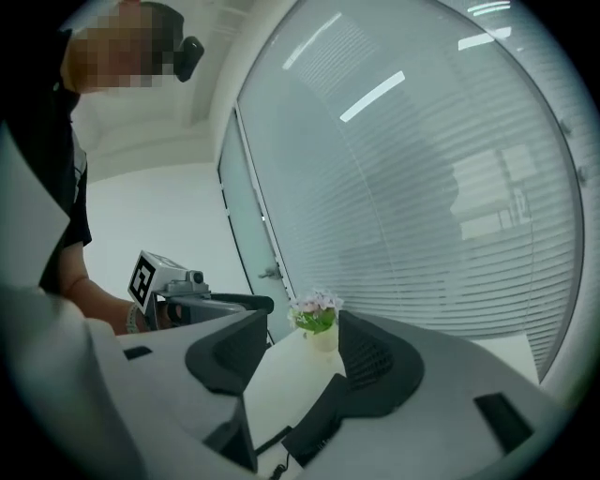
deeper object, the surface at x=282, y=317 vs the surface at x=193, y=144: surface at x=193, y=144
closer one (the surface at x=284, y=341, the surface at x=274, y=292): surface at x=284, y=341
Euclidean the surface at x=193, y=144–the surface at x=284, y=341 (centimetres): 248.6
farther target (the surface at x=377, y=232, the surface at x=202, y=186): surface at x=202, y=186
